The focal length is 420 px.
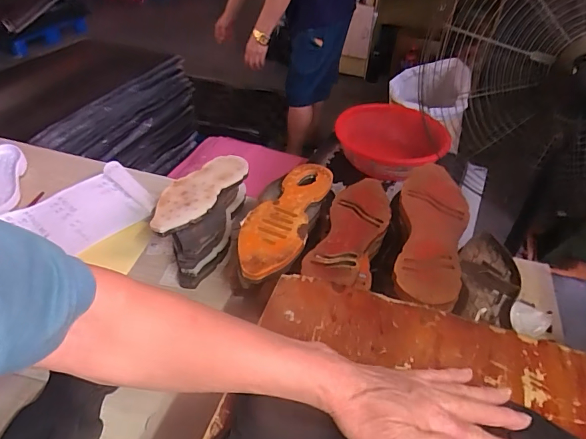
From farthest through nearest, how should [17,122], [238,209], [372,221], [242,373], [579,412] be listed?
[17,122]
[238,209]
[372,221]
[579,412]
[242,373]

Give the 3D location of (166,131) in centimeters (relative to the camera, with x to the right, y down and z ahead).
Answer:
(-55.5, -38.6, 181.8)

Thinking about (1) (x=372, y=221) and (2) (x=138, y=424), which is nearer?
(2) (x=138, y=424)

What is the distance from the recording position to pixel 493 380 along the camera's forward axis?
41.7cm

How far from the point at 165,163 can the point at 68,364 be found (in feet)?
5.539

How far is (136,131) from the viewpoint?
5.708ft

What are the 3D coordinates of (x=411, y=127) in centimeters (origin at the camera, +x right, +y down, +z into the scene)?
(45.6, -35.5, 161.5)

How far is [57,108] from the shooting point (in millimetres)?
1649

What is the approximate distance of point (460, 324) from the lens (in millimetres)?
468

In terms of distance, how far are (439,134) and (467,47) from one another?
1.417 meters

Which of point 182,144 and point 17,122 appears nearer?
point 17,122

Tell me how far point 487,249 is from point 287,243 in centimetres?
38.7

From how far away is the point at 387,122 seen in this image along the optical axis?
65.42 inches

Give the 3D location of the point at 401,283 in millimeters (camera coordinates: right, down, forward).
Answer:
(149, 88, 576)

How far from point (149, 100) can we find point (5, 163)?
85.4cm

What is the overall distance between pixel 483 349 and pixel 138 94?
1.618 metres

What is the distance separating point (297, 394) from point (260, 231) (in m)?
0.339

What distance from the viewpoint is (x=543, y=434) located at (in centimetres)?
36.8

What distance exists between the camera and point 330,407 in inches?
13.50

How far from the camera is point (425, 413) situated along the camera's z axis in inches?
13.35

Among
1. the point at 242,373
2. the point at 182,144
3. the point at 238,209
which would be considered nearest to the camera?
the point at 242,373

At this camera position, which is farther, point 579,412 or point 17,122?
point 17,122

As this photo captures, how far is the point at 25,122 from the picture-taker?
1633 millimetres
